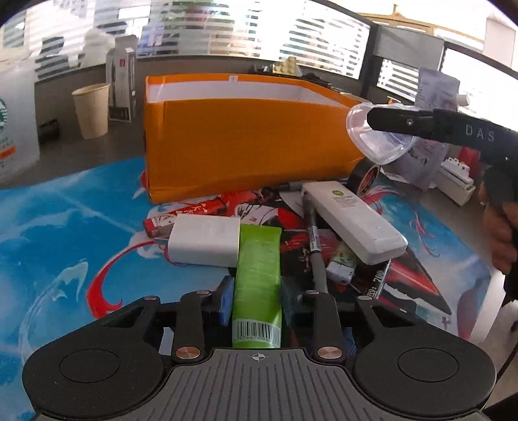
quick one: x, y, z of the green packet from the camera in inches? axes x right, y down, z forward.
[-0.1, 1.8, 4.9]
